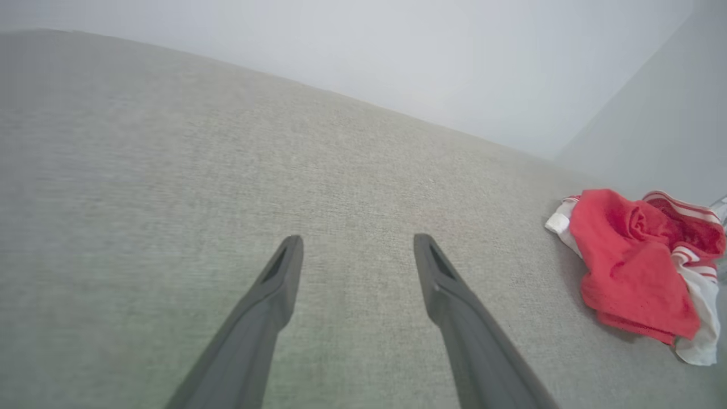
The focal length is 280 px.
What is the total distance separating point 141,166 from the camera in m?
0.184

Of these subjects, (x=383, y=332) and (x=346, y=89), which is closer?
(x=383, y=332)

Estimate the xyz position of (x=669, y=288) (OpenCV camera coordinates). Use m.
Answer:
(0.257, 0.076, 0.218)

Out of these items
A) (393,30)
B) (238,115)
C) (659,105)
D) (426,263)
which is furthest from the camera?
(659,105)

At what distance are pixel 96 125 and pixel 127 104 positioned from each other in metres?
0.034

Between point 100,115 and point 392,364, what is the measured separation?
0.273 m

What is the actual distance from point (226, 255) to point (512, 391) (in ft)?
0.505

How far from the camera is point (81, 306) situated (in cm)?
12.5

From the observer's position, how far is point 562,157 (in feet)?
2.472

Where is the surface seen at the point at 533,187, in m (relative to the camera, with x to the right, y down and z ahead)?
(0.215, -0.012, 0.347)

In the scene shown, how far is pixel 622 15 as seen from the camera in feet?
1.620

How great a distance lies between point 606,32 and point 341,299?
712mm

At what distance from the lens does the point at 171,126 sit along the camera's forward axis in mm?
220

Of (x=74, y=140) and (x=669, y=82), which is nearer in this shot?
(x=74, y=140)

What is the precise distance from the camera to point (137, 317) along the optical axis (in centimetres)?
13.0

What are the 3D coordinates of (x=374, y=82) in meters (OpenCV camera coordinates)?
(0.025, -0.225, 0.543)

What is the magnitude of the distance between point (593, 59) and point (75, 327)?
32.44 inches

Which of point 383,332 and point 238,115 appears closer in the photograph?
point 383,332

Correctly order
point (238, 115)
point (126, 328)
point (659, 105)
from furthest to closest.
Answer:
point (659, 105) > point (238, 115) > point (126, 328)

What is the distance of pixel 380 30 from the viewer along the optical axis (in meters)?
0.478

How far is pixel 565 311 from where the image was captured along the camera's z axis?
0.223 meters

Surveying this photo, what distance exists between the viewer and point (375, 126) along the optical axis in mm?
323

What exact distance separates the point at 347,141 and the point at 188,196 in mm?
150
